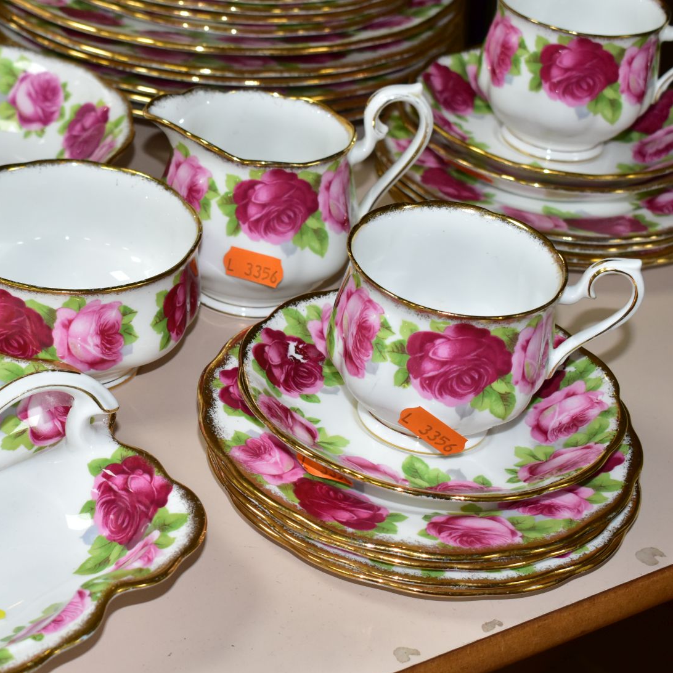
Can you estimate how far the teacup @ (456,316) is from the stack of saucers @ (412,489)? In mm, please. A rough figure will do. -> Around 61 mm.
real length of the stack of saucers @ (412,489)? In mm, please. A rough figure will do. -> Best guess, 156 mm.
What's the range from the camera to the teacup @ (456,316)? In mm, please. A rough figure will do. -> 599 mm, roughly.
